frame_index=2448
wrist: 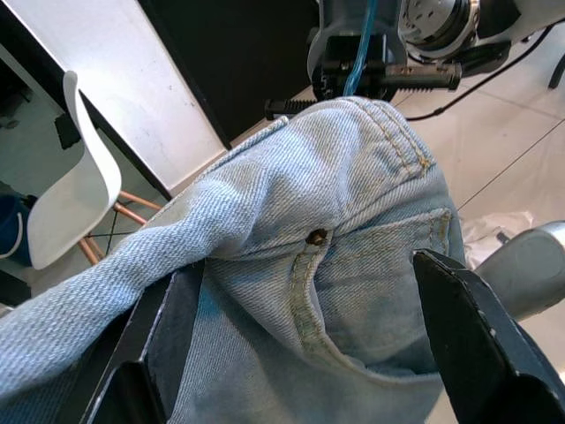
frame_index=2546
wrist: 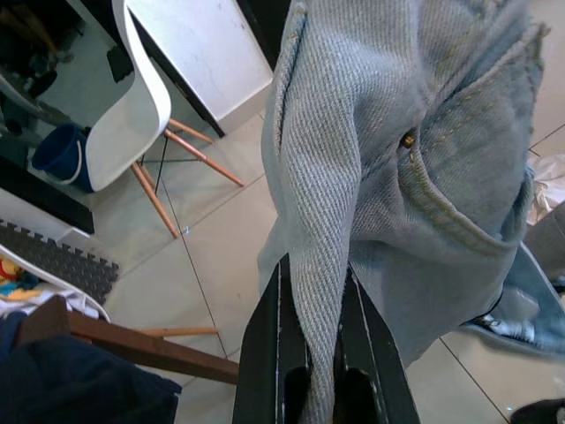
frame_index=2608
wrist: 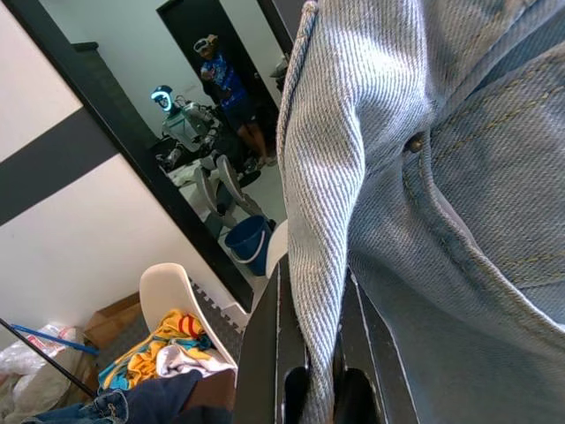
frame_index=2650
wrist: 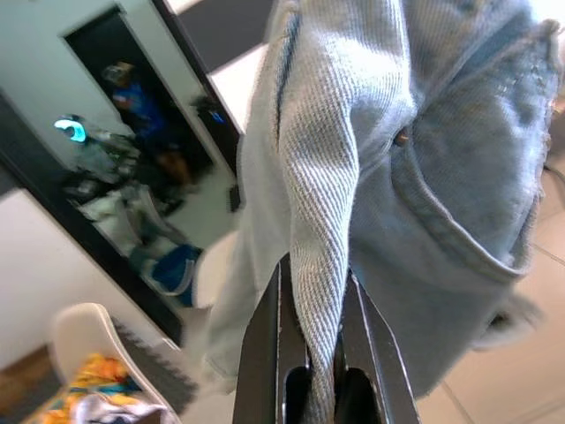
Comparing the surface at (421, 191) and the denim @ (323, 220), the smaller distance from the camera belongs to the denim @ (323, 220).
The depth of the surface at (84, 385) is seventy-nine centimetres.
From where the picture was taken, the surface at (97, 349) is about eighty-two centimetres away.
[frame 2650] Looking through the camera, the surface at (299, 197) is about eight centimetres away.
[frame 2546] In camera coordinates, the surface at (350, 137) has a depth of eight centimetres.
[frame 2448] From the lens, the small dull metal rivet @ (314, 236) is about eleven centimetres away.
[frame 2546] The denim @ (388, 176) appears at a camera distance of ten centimetres.
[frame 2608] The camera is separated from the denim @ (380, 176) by ten centimetres.
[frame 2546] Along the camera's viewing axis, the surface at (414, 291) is fourteen centimetres out.
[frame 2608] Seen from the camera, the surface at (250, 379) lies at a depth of seven centimetres.
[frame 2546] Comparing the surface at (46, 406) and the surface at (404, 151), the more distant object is the surface at (46, 406).
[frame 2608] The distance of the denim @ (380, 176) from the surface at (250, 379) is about six centimetres.
